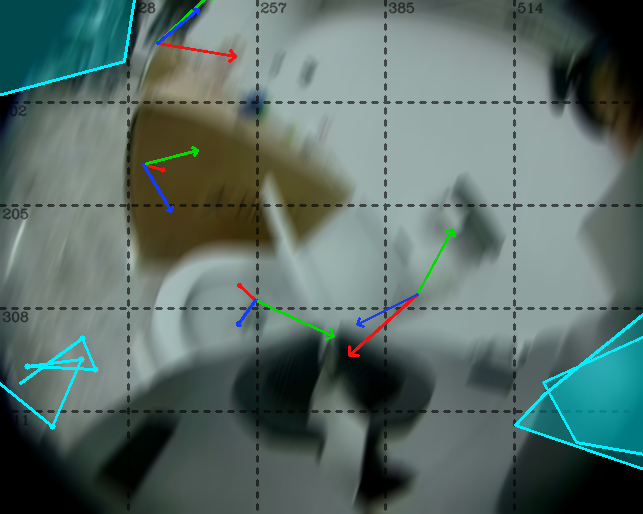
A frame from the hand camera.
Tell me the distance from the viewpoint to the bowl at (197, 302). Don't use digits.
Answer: Two hundred ninety-six millimetres
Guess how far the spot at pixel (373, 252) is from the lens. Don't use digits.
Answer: Four hundred thirteen millimetres
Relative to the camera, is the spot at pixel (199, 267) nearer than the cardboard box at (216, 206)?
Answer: Yep
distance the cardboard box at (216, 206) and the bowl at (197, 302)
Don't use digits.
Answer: Two hundred ninety-six millimetres
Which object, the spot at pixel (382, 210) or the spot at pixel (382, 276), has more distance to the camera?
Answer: The spot at pixel (382, 210)
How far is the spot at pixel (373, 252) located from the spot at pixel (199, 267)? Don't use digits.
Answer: Four hundred forty-one millimetres
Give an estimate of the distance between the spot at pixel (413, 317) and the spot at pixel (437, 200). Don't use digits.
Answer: Five hundred twelve millimetres
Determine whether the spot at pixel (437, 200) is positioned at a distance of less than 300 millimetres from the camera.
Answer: Nope
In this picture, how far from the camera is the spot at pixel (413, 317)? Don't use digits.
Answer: Five hundred eighty-eight millimetres
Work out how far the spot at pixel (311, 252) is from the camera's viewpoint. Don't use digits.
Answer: Five hundred forty-four millimetres
